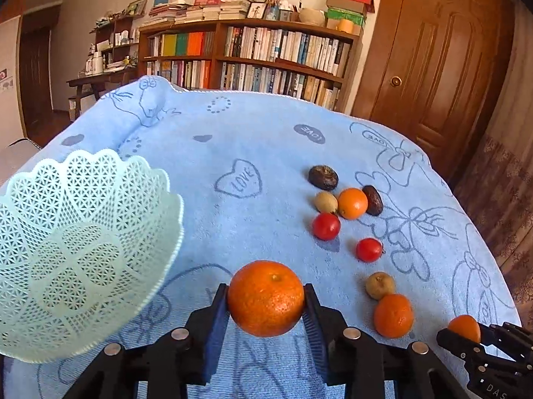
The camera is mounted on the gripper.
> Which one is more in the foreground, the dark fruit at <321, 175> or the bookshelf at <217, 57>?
dark fruit
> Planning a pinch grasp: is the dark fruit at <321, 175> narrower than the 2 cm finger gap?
no
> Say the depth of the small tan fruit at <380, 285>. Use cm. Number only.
18.5
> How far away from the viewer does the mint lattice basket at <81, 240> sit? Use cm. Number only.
17.2
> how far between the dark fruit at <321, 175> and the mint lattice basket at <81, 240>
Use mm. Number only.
292
